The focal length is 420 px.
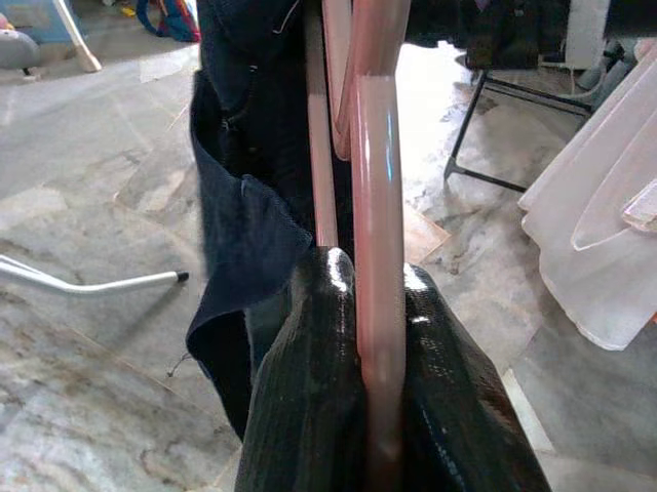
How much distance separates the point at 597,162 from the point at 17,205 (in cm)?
132.7

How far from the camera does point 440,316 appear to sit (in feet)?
0.224

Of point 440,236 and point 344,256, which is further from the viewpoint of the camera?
point 440,236

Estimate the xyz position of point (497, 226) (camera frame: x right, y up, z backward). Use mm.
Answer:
(480, 61, -1226)

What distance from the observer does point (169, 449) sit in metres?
0.704

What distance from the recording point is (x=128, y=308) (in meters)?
0.867

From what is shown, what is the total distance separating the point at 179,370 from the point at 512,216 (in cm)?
101.6

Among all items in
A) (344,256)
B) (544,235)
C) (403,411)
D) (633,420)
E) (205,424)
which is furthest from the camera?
(544,235)

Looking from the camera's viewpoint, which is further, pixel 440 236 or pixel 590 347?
pixel 440 236

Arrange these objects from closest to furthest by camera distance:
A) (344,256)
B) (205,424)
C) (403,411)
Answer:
(403,411)
(344,256)
(205,424)

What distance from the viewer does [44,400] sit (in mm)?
731

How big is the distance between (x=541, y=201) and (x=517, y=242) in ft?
0.559

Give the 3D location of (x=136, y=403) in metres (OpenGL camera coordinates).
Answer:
(-0.357, -0.283, -0.746)

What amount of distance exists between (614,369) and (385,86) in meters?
1.132

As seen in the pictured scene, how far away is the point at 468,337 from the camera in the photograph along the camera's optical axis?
0.222 feet

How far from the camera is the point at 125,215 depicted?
1034 millimetres

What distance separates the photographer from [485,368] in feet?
0.208

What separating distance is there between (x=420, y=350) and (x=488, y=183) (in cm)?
139.9

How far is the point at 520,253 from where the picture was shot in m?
1.163

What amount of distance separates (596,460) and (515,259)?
50.4cm

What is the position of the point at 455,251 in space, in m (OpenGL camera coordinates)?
(0.326, -0.014, -1.126)

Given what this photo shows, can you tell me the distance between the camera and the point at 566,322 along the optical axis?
3.342 ft

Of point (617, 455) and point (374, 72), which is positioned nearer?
point (374, 72)
